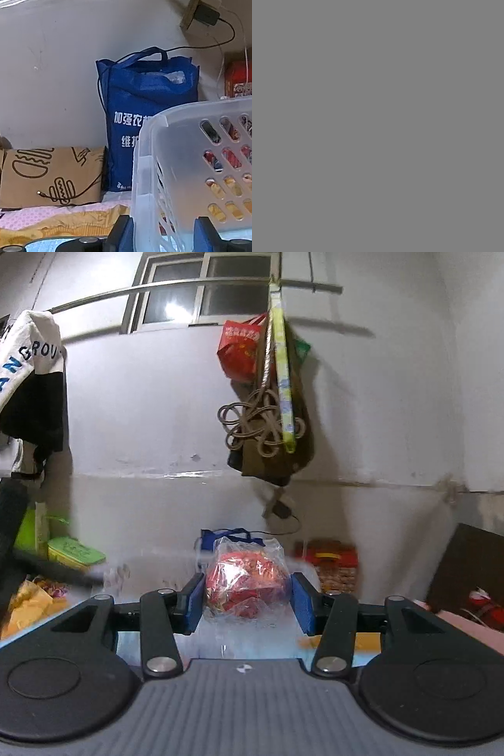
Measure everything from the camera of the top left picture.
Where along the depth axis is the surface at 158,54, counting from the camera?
95.1 cm

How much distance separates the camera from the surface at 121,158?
91.5 cm

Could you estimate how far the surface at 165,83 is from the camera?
85.4 cm

